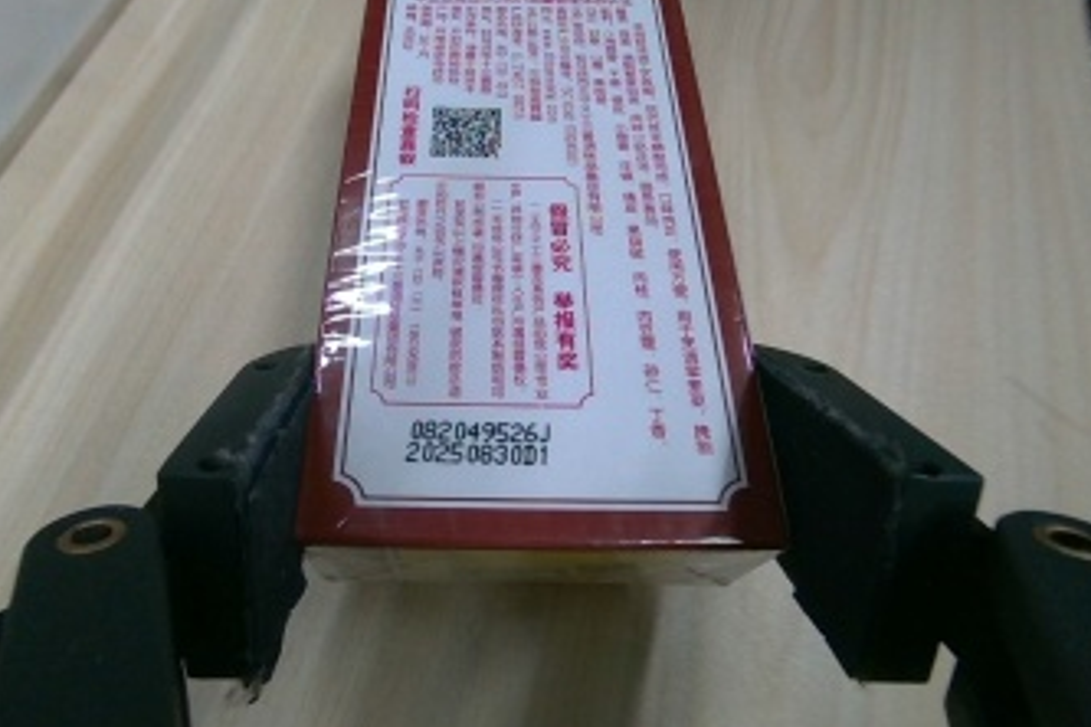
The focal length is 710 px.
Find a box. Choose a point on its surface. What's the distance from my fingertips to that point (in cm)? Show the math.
Where the fingertips would meet: at (529, 398), depth: about 11.4 cm
Box: at (538, 430), depth: about 7.9 cm
Forward = object depth - fingertip depth = 7.9 - 11.4 = -3.5 cm
Right of the fingertips: about -0.2 cm
Down from the fingertips: about 0.1 cm
Straight-line distance = sqrt(forward^2 + right^2 + down^2) = sqrt((-3.5)^2 + (-0.2)^2 + 0.1^2) = 3.5 cm
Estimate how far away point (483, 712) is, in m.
0.112
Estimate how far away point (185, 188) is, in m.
0.156
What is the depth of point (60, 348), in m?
0.138
